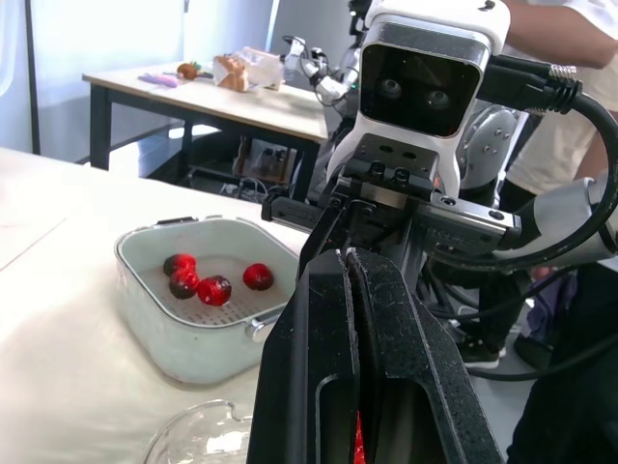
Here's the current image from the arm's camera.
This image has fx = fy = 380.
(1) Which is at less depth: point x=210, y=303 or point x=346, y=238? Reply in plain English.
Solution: Point x=346, y=238.
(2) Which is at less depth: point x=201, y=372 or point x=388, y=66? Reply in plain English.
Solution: Point x=388, y=66.
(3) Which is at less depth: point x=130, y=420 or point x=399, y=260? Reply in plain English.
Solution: Point x=399, y=260.
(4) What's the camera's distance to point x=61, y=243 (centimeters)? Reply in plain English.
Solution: 42.4 centimetres.
